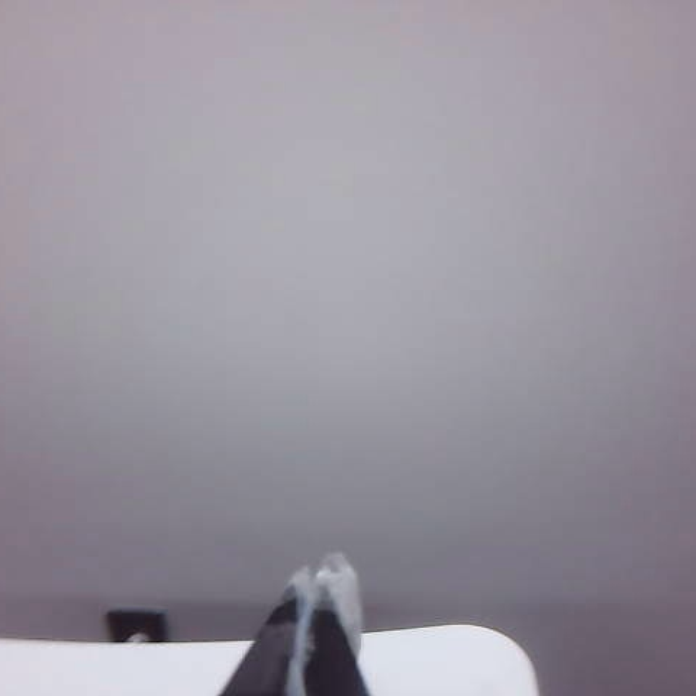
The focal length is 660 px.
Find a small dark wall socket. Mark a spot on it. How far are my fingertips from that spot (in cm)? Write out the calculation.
Where the fingertips would meet: pixel (300, 602), depth ≈ 9.6 cm
Small dark wall socket: pixel (129, 624), depth ≈ 99.4 cm
Ahead = object depth − fingertip depth = 99.4 − 9.6 = 89.8 cm
Right of the fingertips ≈ -33.9 cm
Down from the fingertips ≈ 38.0 cm
Distance = √(ahead² + right² + down²) = √(89.8² + (-33.9)² + 38.0²) = 103.2 cm
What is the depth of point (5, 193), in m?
0.79
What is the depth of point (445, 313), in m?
0.77
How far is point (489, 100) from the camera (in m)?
0.68
